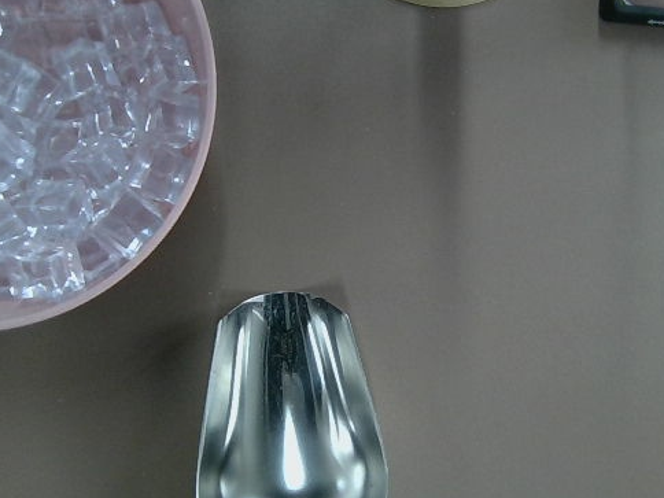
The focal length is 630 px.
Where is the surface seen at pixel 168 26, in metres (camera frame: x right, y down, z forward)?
(-0.077, -0.104, 0.304)

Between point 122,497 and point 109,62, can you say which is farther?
point 122,497

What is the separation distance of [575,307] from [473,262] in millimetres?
68

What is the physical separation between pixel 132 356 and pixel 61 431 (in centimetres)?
5.6

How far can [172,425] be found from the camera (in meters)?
0.356

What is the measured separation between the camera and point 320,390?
0.337 m

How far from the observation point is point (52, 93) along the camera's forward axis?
1.008ft

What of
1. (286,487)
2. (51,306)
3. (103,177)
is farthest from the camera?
(286,487)

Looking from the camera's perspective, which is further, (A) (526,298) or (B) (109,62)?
(A) (526,298)

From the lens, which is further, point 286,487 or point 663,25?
point 663,25

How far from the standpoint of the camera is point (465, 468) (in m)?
0.368

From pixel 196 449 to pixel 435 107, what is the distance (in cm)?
23.8

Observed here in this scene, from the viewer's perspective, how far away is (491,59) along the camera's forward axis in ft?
1.215

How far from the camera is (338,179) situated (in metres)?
0.363

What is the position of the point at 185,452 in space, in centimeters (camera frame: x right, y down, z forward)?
(-8.2, 11.4, 35.6)

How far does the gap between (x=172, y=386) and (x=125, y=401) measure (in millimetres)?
27

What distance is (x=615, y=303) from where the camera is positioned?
1.230ft

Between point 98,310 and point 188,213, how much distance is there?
7.3 cm

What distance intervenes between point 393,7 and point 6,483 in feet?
1.122

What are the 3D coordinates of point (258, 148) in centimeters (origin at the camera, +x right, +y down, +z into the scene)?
(-4.1, -5.6, 36.1)

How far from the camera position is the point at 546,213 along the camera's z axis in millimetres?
372

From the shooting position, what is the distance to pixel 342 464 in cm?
32.9

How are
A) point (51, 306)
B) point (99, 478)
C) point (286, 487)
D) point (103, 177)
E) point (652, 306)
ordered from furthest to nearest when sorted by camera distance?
point (652, 306) > point (99, 478) > point (286, 487) > point (103, 177) > point (51, 306)
